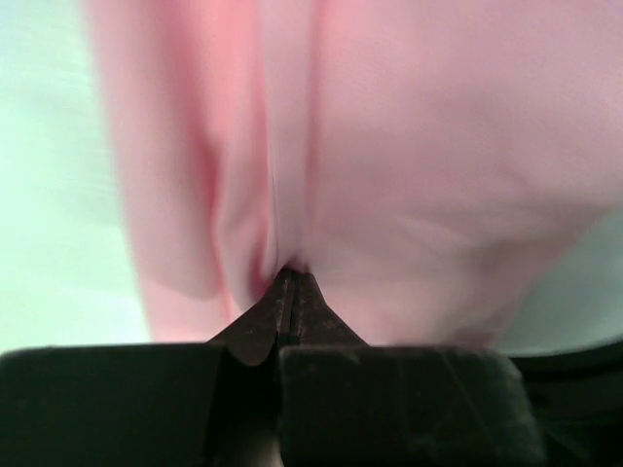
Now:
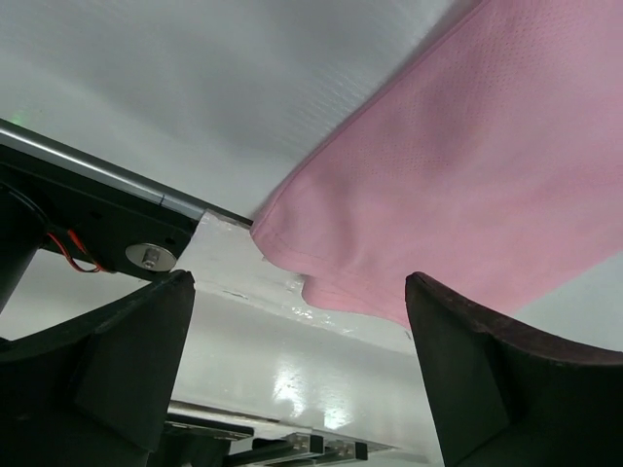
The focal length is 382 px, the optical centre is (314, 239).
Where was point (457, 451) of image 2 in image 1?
on the gripper
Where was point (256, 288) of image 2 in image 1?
out of view
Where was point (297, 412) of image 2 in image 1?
out of view
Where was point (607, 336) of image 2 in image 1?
out of view
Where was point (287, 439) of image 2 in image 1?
out of view
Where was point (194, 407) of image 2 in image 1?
out of view
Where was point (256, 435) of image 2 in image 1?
out of view
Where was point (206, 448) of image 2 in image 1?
out of view
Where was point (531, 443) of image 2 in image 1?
on the gripper
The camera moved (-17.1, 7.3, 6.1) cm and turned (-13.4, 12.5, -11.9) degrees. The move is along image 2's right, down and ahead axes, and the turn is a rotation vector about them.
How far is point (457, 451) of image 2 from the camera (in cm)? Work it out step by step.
Same point in image 1: it moves with the camera, so can't triangulate
Depth ≈ 10.0 cm
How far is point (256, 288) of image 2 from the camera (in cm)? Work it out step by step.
Same point in image 1: out of view, so can't triangulate
Depth ≈ 27.6 cm
